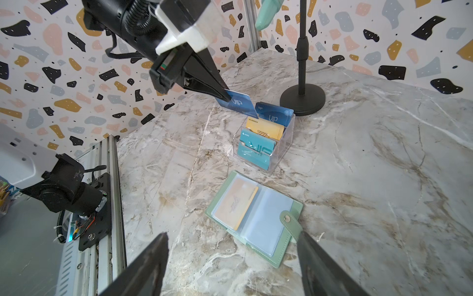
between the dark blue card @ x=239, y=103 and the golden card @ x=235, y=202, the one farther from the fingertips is the golden card.
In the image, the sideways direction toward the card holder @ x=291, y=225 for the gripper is right.
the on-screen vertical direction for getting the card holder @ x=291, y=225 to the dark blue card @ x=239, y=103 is up
